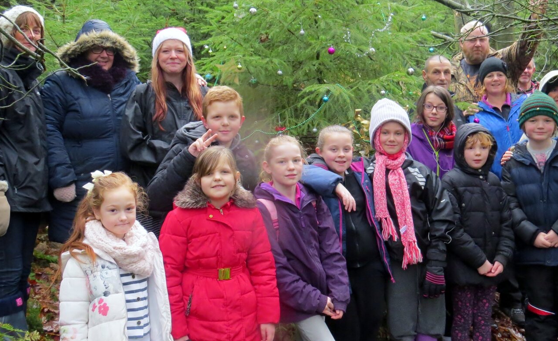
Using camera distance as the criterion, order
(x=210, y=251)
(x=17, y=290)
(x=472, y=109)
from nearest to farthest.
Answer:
(x=210, y=251), (x=17, y=290), (x=472, y=109)

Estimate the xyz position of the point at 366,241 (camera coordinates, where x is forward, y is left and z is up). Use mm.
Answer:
(4030, -721, -584)

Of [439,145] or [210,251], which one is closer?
[210,251]

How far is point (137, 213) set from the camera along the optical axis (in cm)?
398

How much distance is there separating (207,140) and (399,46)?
313 centimetres

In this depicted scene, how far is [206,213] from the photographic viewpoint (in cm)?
343

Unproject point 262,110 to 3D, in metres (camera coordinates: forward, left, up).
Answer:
(5.73, 0.20, 0.69)

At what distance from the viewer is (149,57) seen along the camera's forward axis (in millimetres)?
6833

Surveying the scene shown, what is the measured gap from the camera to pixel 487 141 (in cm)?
430

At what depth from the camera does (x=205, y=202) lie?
3434mm

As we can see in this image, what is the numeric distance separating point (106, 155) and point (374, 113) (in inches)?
92.8

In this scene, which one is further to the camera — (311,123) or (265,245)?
(311,123)

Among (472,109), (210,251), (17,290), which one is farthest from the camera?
(472,109)

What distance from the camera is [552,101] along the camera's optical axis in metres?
4.48

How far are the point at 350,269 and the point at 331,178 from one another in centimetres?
79

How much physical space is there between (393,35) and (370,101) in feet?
2.93

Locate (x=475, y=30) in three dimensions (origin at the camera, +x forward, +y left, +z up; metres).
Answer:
(6.12, -2.44, 1.74)

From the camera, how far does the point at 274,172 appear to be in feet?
12.5

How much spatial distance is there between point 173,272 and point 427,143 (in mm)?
2675

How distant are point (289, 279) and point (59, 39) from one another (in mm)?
4450

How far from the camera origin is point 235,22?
5799mm

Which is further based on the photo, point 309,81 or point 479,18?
point 309,81

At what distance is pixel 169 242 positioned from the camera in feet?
11.1
